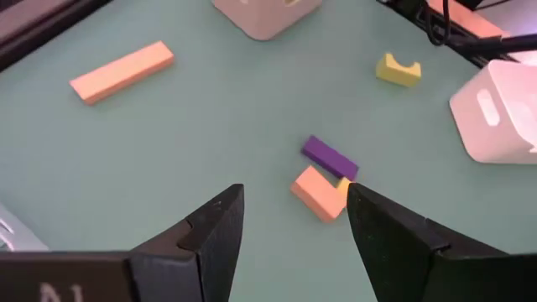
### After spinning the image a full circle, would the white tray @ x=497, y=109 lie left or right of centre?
right

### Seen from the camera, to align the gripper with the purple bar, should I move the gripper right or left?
right

